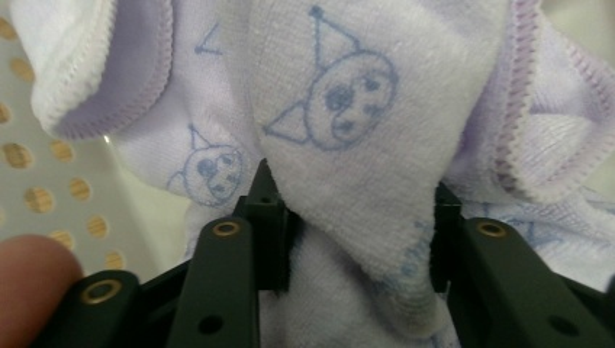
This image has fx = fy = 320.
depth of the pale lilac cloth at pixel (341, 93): 0.069 m
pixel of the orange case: not in the image
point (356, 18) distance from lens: 0.065 m
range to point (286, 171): 0.077 m
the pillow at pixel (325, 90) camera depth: pillow not found
